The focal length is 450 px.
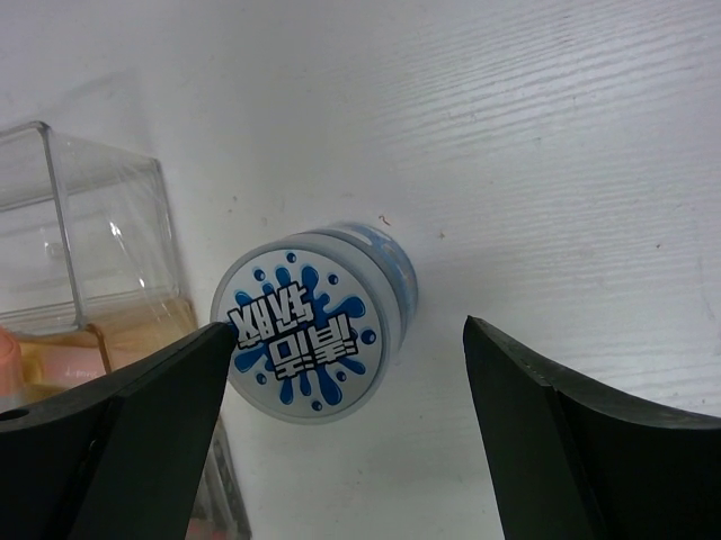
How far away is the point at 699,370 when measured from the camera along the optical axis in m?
0.183

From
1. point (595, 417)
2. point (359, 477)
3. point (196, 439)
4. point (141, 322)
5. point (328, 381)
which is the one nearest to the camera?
point (595, 417)

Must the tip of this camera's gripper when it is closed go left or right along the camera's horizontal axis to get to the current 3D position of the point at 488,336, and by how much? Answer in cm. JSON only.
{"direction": "right", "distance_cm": 4.0}

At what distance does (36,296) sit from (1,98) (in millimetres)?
110

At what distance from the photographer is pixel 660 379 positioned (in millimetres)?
187

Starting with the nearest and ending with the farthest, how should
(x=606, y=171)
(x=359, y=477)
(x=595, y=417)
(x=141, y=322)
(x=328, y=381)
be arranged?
(x=595, y=417) < (x=328, y=381) < (x=606, y=171) < (x=141, y=322) < (x=359, y=477)

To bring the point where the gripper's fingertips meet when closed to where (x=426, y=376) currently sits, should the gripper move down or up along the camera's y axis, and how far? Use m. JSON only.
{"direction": "down", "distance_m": 0.030}

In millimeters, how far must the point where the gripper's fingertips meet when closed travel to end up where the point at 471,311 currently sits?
75

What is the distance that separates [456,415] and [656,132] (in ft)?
0.482

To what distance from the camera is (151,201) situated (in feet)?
0.747

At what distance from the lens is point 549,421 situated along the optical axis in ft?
0.266

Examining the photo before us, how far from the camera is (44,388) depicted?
251 mm

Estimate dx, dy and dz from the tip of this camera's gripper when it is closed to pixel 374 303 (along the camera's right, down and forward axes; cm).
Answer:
(0.9, -1.0, -1.5)

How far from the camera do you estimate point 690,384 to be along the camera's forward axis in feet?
0.607

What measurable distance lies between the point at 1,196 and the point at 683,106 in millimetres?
339

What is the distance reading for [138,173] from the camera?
0.745 ft

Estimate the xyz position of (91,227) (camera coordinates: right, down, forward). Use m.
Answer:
(-0.147, -0.025, 0.239)

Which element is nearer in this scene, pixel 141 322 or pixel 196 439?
pixel 196 439

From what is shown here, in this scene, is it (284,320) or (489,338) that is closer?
(489,338)

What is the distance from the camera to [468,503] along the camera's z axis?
0.218m

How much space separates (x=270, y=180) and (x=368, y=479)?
0.159 meters

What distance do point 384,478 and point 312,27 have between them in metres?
0.219

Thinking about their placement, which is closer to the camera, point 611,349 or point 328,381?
point 328,381

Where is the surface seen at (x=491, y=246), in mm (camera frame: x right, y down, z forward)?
(56, -12, 194)

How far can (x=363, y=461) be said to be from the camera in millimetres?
227

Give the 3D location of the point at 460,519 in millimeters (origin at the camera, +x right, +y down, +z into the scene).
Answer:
(49, 123, 221)

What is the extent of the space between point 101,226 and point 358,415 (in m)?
0.169
